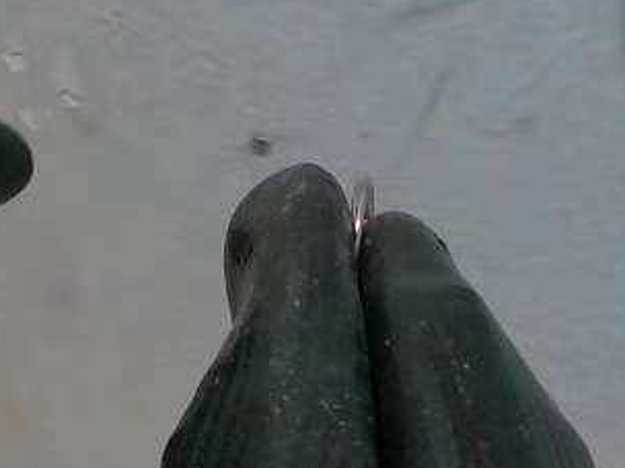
Which sits closer to the camera, the spot at pixel (397, 374) or the spot at pixel (25, 288), in this frame?
a) the spot at pixel (25, 288) b) the spot at pixel (397, 374)
-> b) the spot at pixel (397, 374)
Measure how far the spot at pixel (422, 401) and the spot at pixel (397, 374) are from each other.
-> 0.004 m
Which would the camera see as farther away: the spot at pixel (42, 317) or the spot at pixel (422, 401)?
a) the spot at pixel (42, 317) b) the spot at pixel (422, 401)
-> a) the spot at pixel (42, 317)
What is the true 3D distance from the spot at pixel (549, 179) to the spot at pixel (25, 288)?
a) 0.276 m b) 0.981 m c) 0.146 m d) 0.521 m
-> a) 0.276 m
Is the spot at pixel (549, 179) less than 0.1 m from the camera?
a) Yes b) No
-> b) No
Which sits closer to the camera, the spot at pixel (101, 210) or the spot at pixel (508, 407), in this frame?
a) the spot at pixel (101, 210) b) the spot at pixel (508, 407)
-> b) the spot at pixel (508, 407)
Estimate how far the spot at pixel (42, 317) lies from the spot at pixel (101, 210) in the physical scene.
a) 0.056 m b) 0.114 m c) 0.080 m d) 0.163 m
-> c) 0.080 m
